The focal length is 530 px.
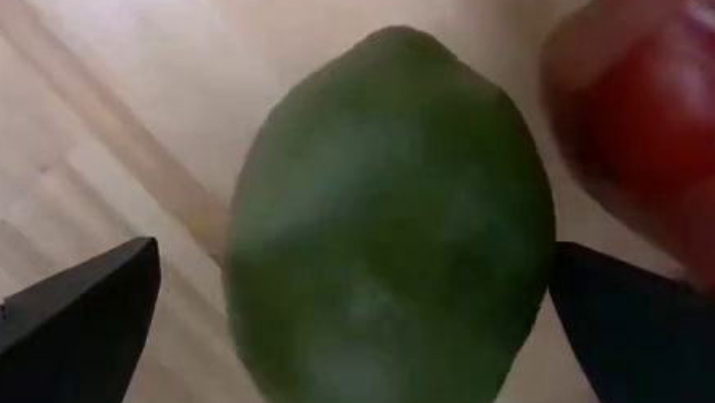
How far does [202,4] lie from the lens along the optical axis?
0.128 m

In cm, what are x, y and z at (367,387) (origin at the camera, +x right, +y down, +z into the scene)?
(0.1, 3.0, 8.8)

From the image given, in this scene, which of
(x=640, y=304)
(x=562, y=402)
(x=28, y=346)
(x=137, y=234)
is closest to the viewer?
(x=28, y=346)

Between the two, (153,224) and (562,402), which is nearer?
(153,224)

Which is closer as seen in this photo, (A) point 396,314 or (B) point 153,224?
(A) point 396,314

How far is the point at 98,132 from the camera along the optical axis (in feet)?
0.420

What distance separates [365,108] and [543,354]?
0.375 feet

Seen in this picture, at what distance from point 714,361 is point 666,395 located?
0.037 ft

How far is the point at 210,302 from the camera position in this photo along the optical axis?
14.2cm

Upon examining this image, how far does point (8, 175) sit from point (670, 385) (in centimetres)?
14.3

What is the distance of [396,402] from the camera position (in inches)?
3.50

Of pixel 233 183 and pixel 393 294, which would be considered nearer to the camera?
pixel 393 294

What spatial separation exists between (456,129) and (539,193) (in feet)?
0.070

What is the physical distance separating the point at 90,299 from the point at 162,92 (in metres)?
0.070

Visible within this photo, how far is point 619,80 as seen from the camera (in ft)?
0.294

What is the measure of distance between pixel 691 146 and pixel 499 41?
0.248 feet

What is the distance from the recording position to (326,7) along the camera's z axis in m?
0.138

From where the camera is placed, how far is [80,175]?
0.129 metres

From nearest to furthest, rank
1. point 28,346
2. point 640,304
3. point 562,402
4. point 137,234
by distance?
point 28,346, point 640,304, point 137,234, point 562,402

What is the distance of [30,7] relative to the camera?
119 mm

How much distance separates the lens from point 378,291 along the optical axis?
0.281 ft

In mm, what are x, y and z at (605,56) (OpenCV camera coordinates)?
(42, -25, 93)

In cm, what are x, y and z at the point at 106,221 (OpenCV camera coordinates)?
(-6.5, 0.5, 13.2)
